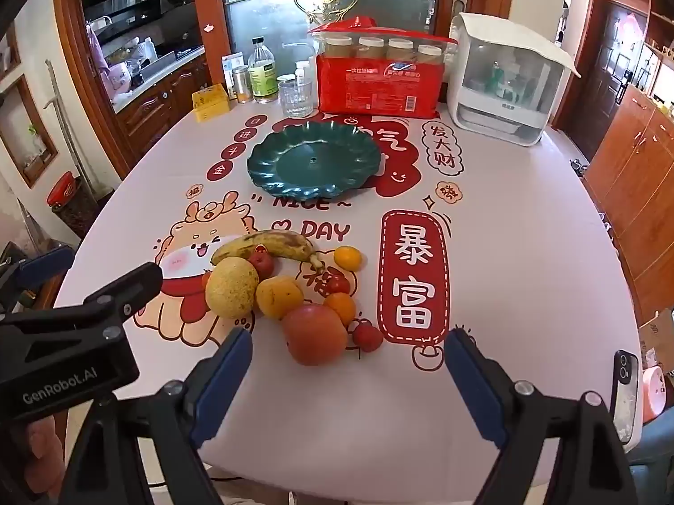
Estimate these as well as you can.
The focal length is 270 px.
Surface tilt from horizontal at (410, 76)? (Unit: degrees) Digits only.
90
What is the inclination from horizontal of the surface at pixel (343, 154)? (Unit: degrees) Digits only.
4
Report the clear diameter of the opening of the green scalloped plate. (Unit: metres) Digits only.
0.21
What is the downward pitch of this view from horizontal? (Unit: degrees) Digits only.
56
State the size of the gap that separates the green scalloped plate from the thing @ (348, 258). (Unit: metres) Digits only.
0.11
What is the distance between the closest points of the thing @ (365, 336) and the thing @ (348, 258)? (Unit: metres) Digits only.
0.08
